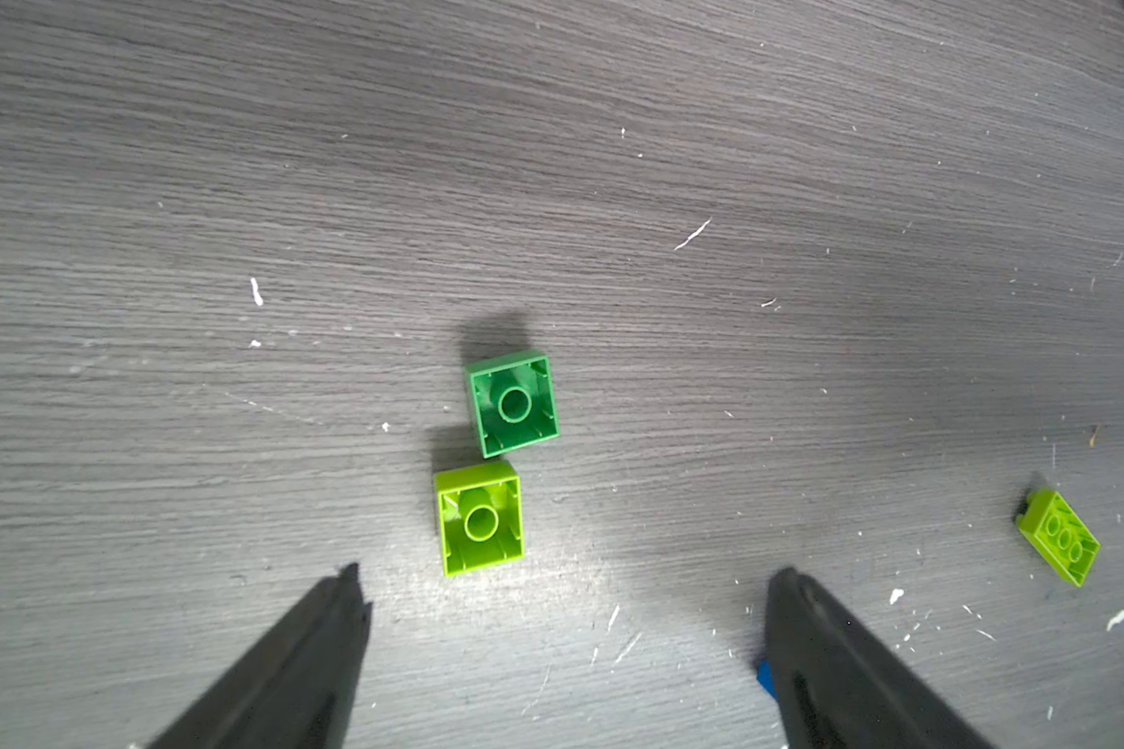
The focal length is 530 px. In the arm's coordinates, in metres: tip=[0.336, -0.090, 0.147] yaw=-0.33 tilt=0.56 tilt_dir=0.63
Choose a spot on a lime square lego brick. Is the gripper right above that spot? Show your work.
Lime square lego brick: pixel (480, 490)
Going straight down, the gripper lands at: (447, 434)
Gap right in the picture ≈ 0.012 m
Gap up in the picture ≈ -0.020 m
Picture right, in the arm's axes = (cos(yaw), sin(yaw)) = (cos(-0.33), sin(-0.33)) = (0.946, -0.324)
Picture up, in the arm's axes = (-sin(yaw), cos(yaw)) = (0.324, 0.946)
Move = gap right × picture right + gap up × picture up = 0.012 × (0.946, -0.324) + (-0.020) × (0.324, 0.946) = (0.005, -0.023) m
Target = tip + move = (0.336, -0.090) + (0.005, -0.023) = (0.341, -0.113) m
Distance to move = √(0.005² + (-0.023)²) = 0.024 m
Lined up (within 0.02 m)? 0.024 ≥ 0.02, so no
